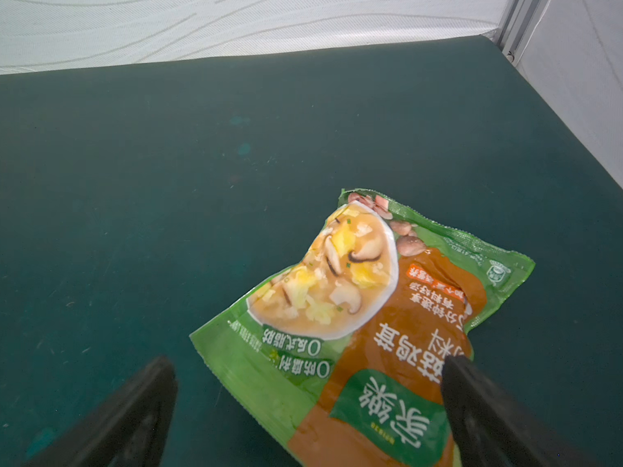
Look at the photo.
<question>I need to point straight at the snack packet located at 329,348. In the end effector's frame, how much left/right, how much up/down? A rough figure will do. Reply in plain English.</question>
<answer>Move 11 millimeters right and 31 millimeters down.</answer>
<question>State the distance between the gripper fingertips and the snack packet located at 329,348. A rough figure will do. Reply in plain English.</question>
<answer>That's about 48 millimeters.</answer>
